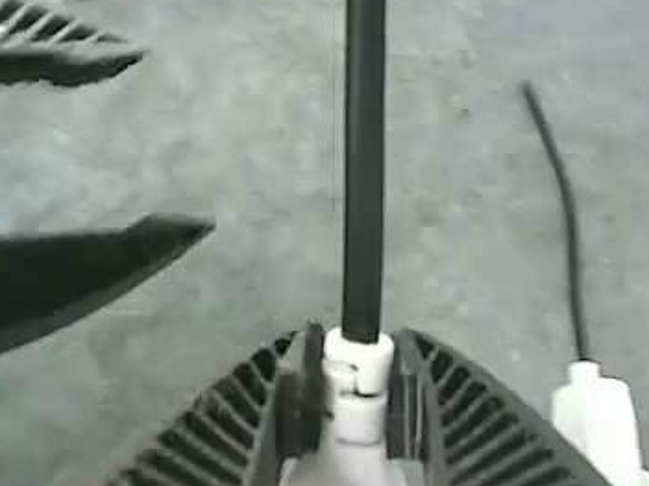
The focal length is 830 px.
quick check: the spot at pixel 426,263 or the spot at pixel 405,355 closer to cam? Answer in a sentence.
Between the spot at pixel 405,355 and the spot at pixel 426,263, the nearer to the camera turns out to be the spot at pixel 405,355.
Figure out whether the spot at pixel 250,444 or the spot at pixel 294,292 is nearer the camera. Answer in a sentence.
Out of the spot at pixel 294,292 and the spot at pixel 250,444, closest to the camera is the spot at pixel 250,444.
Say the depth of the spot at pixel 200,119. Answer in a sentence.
In this image, the depth of the spot at pixel 200,119 is roughly 342 millimeters.
